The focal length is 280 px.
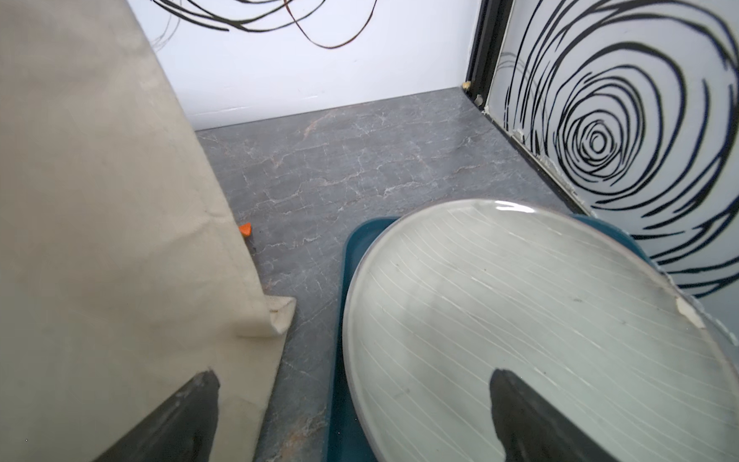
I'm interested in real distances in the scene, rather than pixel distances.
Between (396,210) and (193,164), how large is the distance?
189mm

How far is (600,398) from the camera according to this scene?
15.8cm

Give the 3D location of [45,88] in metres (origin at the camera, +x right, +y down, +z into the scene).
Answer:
(-0.100, -0.041, 0.080)

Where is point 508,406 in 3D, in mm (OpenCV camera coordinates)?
(44, 52, 93)

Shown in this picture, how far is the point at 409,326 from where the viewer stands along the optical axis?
0.189 meters

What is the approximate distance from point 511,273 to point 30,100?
252 millimetres

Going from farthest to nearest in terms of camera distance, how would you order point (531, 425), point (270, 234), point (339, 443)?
point (270, 234), point (339, 443), point (531, 425)

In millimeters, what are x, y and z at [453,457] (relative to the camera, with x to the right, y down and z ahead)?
(41, 104, 143)

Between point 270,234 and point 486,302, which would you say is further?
point 270,234

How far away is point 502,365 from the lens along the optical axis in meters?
0.173

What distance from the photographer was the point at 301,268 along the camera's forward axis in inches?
9.41

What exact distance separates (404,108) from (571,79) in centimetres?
19.1

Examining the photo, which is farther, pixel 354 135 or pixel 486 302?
pixel 354 135

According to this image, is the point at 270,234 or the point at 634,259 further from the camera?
the point at 270,234

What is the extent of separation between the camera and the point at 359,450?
155 millimetres

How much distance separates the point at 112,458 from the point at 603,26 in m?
0.418

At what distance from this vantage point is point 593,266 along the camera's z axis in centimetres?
20.3

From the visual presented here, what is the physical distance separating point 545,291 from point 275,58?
1.353 ft

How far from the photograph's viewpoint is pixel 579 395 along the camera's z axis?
6.30 inches

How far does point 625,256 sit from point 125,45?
0.291 m

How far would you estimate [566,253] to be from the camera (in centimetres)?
21.1

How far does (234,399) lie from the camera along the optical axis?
17.7cm

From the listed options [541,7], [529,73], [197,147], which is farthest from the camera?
[529,73]
